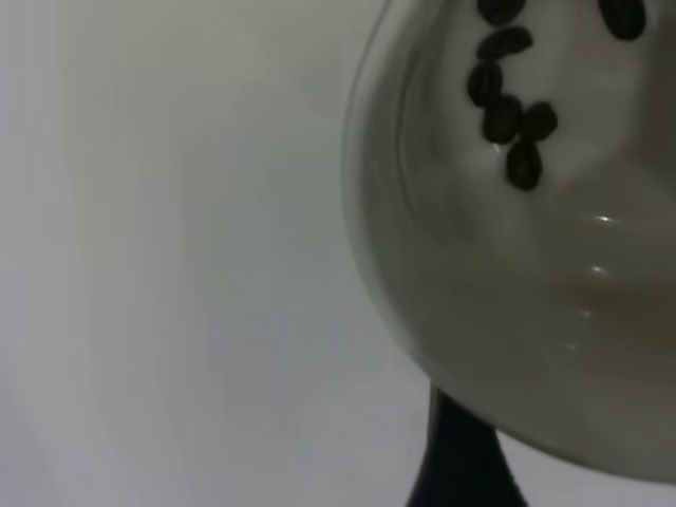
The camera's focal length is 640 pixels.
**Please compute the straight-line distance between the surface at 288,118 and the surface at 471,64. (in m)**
0.057 metres

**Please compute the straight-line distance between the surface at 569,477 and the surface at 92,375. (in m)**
0.195 metres

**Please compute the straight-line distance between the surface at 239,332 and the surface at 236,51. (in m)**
0.102 metres

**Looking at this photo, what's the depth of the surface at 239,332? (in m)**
0.242 metres

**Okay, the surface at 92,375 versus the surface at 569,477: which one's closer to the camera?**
The surface at 569,477

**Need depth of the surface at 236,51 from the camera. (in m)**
0.193 metres

